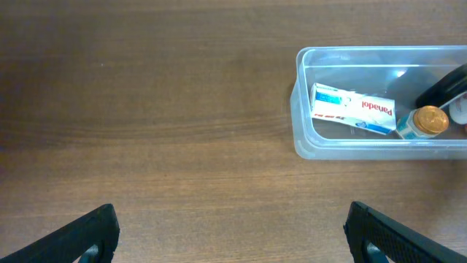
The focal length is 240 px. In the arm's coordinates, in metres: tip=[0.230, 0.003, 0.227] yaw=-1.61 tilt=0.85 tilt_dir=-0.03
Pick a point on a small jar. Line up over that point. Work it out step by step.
Small jar: pixel (420, 125)
Going straight down, the gripper lands at: (233, 225)
Gap right in the image ≈ 0.250 m
Gap up in the image ≈ 0.125 m
Image right, in the arm's axes = (cos(yaw), sin(yaw)) = (cos(-1.61), sin(-1.61)) = (-0.039, -0.999)
Image up, in the arm's axes = (-sin(yaw), cos(yaw)) = (0.999, -0.039)
Move = gap right × image right + gap up × image up = 0.250 × (-0.039, -0.999) + 0.125 × (0.999, -0.039) = (0.115, -0.255) m
Goal = tip + move = (0.230, 0.003) + (0.115, -0.255) = (0.345, -0.252) m
Distance to move = √(0.115² + (-0.255)²) = 0.280 m
Lined up before moving (within 0.02 m)? 0.280 ≥ 0.02, so no
